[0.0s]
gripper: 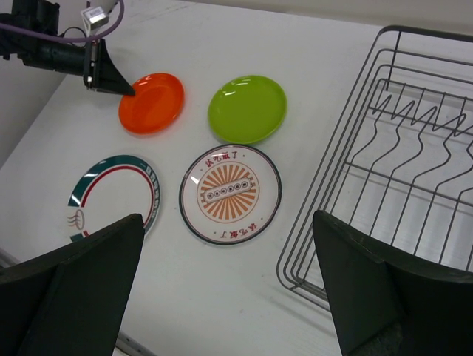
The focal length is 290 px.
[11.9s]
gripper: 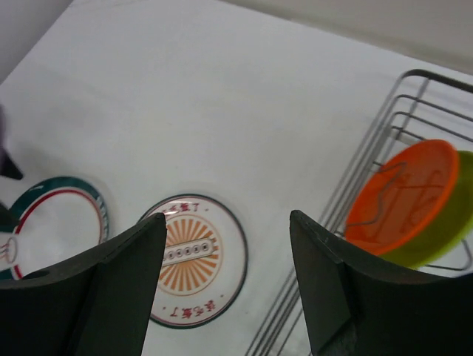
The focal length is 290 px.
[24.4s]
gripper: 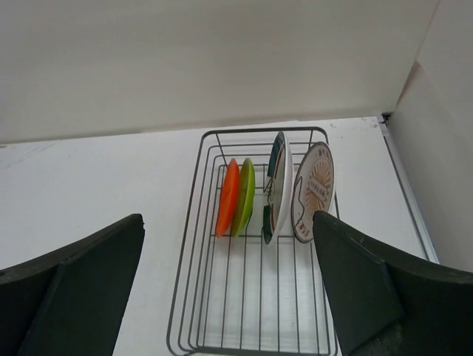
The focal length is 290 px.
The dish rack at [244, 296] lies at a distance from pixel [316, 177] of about 24.4 centimeters.
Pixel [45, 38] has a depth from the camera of 58.0 centimeters.
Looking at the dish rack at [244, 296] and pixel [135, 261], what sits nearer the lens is pixel [135, 261].
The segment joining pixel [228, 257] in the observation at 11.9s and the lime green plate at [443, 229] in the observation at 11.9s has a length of 24.7 centimeters.
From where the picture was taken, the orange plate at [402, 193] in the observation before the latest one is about 30.7 centimeters away.
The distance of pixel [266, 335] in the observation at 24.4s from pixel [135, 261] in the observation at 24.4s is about 41.3 centimeters.
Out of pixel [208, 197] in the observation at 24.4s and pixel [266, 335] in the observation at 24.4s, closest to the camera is pixel [266, 335] in the observation at 24.4s.
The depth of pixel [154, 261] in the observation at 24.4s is 56.9 centimeters.
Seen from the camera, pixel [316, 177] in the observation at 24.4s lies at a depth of 51.0 centimeters.
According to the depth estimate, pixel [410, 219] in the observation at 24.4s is 55.4 centimeters from the camera.
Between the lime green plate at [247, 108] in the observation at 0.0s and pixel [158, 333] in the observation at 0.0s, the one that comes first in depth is pixel [158, 333] in the observation at 0.0s.
